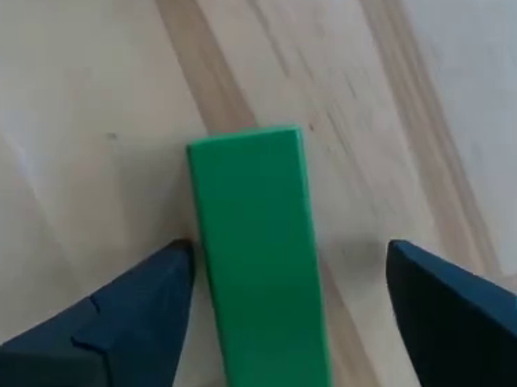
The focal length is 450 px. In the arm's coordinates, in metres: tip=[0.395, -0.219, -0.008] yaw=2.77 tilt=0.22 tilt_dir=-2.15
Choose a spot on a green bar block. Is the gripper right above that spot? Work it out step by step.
Green bar block: at (257, 264)
Where the gripper would land: (294, 259)
Gap right in the image: about -0.010 m
Gap up in the image: about 0.005 m
Image right, in the arm's axes = (cos(yaw), sin(yaw)) = (cos(2.77), sin(2.77)) = (-0.932, 0.363)
Image up, in the arm's axes = (-sin(yaw), cos(yaw)) = (-0.363, -0.932)
Move = gap right * image right + gap up * image up = -0.010 * (-0.932, 0.363) + 0.005 * (-0.363, -0.932) = (0.008, -0.008) m
New position = tip + move = (0.395, -0.219) + (0.008, -0.008) = (0.403, -0.227) m
Distance to move = sqrt(0.008^2 + (-0.008)^2) = 0.011 m
Lined up (within 0.02 m)? 0.011 < 0.02, so yes
